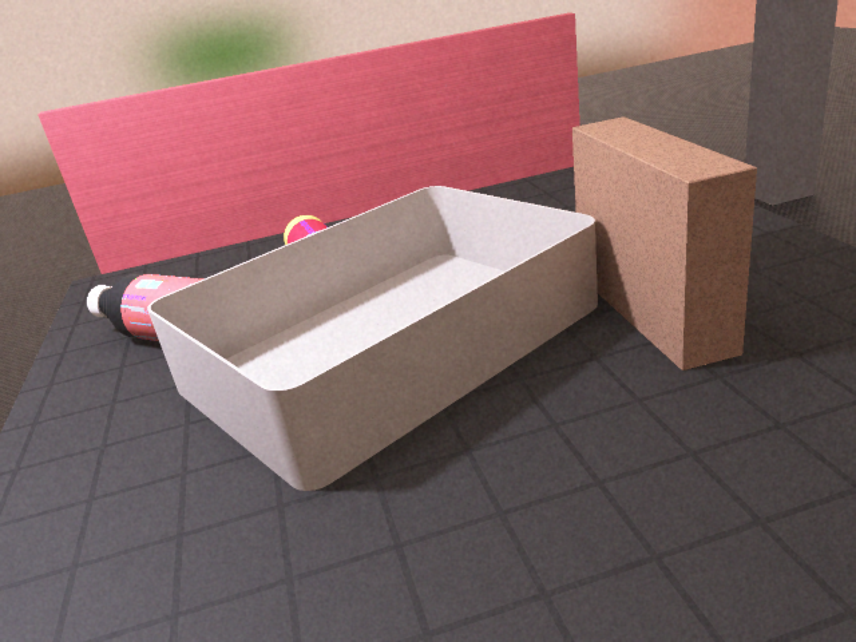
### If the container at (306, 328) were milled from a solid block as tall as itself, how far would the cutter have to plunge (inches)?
approx. 2.8 inches

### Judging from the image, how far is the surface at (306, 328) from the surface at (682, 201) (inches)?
approx. 13.0 inches

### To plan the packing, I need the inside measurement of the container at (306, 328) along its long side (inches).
approx. 11.7 inches

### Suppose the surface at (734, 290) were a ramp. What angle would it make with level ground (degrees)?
approx. 90°

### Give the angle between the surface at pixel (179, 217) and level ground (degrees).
approx. 90°

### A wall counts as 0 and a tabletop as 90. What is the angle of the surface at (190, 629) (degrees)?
approx. 90°

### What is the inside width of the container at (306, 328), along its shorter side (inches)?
approx. 7.8 inches

